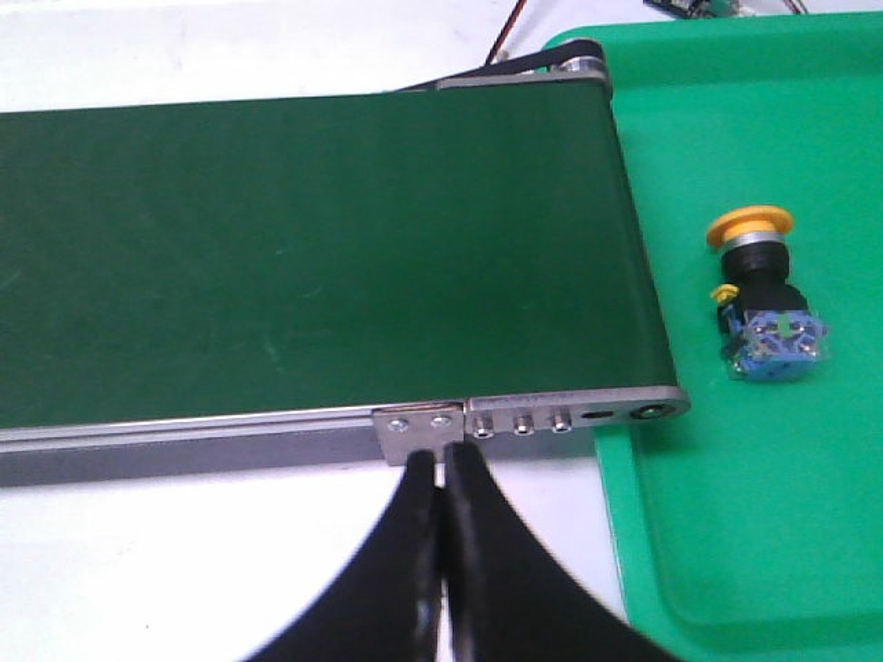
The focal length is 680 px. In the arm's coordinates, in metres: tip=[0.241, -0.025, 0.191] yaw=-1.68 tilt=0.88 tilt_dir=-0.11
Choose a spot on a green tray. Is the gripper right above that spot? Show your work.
Green tray: pixel (747, 502)
Spot straight below the gripper: (455, 619)
Offset right in the image ≈ 0.124 m
Offset up in the image ≈ 0.044 m
Image right, in the arm's axes = (cos(yaw), sin(yaw)) = (cos(-1.68), sin(-1.68)) = (-0.109, -0.994)
Image up, in the arm's axes = (-sin(yaw), cos(yaw)) = (0.994, -0.109)
Move = offset right × image right + offset up × image up = 0.124 × (-0.109, -0.994) + 0.044 × (0.994, -0.109) = (0.030, -0.128) m
Target = tip + move = (0.241, -0.025) + (0.030, -0.128) = (0.271, -0.153) m
Length of the move = √(0.030² + (-0.128)²) = 0.131 m
Lined up (within 0.02 m)? 0.131 ≥ 0.02, so no
